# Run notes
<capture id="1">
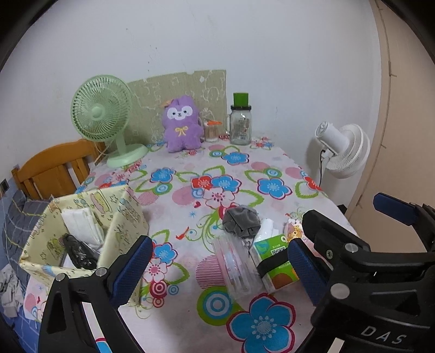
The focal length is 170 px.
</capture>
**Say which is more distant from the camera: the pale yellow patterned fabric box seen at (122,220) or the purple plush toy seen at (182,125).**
The purple plush toy.

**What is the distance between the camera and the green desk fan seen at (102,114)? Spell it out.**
Thirty-six centimetres.

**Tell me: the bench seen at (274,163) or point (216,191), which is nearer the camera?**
Point (216,191).

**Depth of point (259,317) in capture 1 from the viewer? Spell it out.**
Sixteen centimetres.

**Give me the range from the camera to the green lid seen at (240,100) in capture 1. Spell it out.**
Forty-nine centimetres.

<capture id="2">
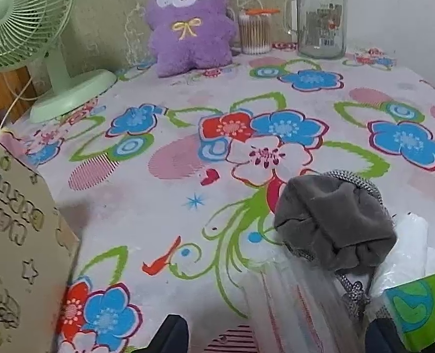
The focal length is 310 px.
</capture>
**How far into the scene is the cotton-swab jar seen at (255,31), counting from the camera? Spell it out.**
Forty-eight centimetres.

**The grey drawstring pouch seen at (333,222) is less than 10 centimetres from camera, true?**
No.

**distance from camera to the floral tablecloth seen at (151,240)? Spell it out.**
Nineteen centimetres.

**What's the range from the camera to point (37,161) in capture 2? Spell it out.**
Thirty-three centimetres.

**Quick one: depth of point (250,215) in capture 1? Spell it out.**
Twenty-six centimetres.

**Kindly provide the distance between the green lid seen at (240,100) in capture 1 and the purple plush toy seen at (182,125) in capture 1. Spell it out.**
Twenty-one centimetres.

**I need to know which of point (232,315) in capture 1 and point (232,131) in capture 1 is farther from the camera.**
Point (232,131) in capture 1.

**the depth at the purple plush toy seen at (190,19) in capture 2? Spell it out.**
Forty-three centimetres.

